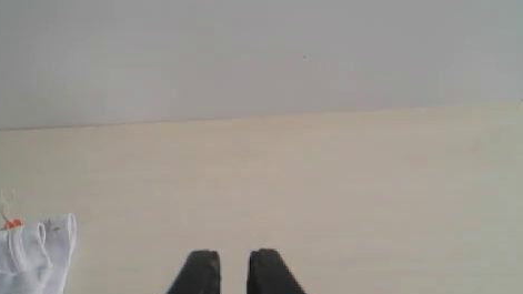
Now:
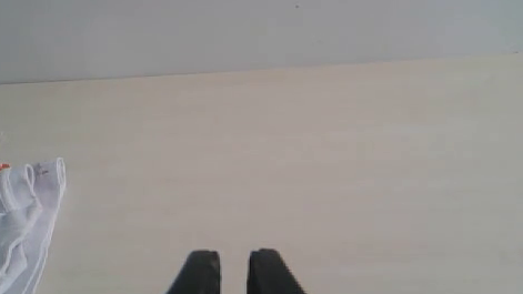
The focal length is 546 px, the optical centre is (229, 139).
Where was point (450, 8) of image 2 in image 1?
[454, 59]
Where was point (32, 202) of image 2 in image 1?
[43, 261]
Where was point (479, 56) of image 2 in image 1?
[483, 104]
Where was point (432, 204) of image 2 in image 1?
[439, 265]
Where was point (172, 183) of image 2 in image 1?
[181, 240]
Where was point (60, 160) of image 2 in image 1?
[71, 216]
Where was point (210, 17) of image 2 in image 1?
[218, 68]
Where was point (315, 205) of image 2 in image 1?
[323, 265]
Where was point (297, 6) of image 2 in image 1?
[303, 57]
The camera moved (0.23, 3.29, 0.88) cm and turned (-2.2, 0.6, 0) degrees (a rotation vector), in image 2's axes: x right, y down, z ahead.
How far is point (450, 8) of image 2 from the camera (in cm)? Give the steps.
Match in image 1: (454, 59)
Lens distortion: small
Corrected for the turn = (454, 59) rotated by (2.2, -0.6, 0) degrees = (449, 38)
Parallax in y = 38 − 8 = 30 px
Pixels from centre = 38 − 139 = -101 px
Depth = (focal length × move down − pixels from centre × move ahead) ÷ parallax = (546 × 3.29 − (-101) × 0.88) ÷ 30 = (1796.34 − (-88.88)) ÷ 30 = 1885.22 ÷ 30 = 62.8 cm
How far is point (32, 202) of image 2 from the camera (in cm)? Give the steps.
Match in image 1: (43, 261)
Lens distortion: small
Corrected for the turn = (43, 261) rotated by (2.2, -0.6, 0) degrees = (38, 240)
Parallax in y = 240 − 202 = 38 px
Pixels from centre = 240 − 139 = 101 px
Depth = (focal length × move down − pixels from centre × move ahead) ÷ parallax = (546 × 3.29 − 101 × 0.88) ÷ 38 = (1796.34 − 88.88) ÷ 38 = 1707.46 ÷ 38 = 44.9 cm
